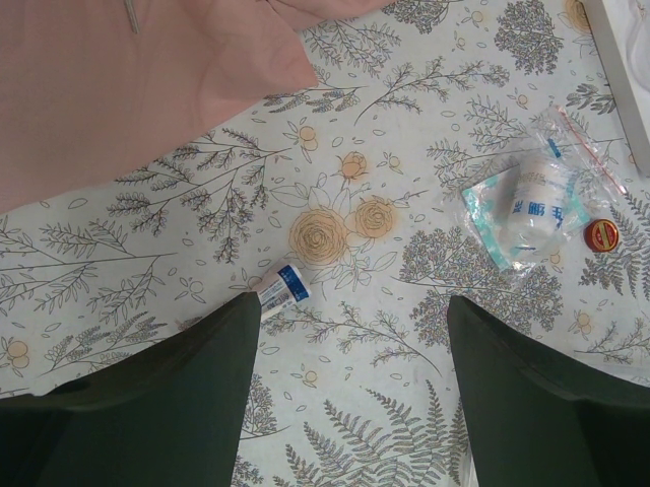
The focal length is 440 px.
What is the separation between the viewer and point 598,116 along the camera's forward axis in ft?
1.094

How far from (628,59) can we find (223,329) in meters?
0.371

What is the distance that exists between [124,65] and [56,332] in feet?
0.540

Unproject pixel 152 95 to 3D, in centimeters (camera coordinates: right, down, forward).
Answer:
(-9.3, -8.0, 24.4)

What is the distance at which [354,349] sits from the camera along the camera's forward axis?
0.296 metres

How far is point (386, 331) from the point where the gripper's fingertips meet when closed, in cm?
15.9

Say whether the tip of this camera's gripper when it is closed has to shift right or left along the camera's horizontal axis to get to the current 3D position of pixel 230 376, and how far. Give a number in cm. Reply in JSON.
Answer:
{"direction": "left", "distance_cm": 3.5}

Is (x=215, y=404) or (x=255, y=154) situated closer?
(x=215, y=404)

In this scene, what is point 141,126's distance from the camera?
0.248 metres

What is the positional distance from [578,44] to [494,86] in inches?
3.45

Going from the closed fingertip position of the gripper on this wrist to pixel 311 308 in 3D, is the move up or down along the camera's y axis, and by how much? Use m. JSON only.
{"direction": "down", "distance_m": 0.024}

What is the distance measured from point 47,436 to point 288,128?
0.884ft

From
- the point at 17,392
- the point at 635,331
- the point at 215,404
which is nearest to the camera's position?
the point at 215,404

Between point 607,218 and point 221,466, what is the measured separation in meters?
0.340

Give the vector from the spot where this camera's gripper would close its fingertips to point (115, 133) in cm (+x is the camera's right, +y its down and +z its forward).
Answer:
(-11.7, -7.7, 8.3)

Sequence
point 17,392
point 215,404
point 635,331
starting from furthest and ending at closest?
point 635,331, point 17,392, point 215,404

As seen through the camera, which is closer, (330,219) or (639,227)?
(330,219)

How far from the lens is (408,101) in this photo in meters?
0.314

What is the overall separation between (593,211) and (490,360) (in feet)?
0.951

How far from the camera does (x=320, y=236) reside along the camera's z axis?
29.8 centimetres

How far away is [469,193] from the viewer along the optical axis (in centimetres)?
30.9

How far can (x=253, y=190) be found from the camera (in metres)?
0.295

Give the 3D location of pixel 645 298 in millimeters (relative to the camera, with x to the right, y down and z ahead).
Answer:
(257, 44, 327)

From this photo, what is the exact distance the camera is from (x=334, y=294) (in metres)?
0.297

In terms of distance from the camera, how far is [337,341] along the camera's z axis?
295mm

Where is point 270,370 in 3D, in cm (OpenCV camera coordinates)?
(-3.5, 8.3, 28.8)

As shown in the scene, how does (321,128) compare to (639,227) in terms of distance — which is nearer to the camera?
(321,128)
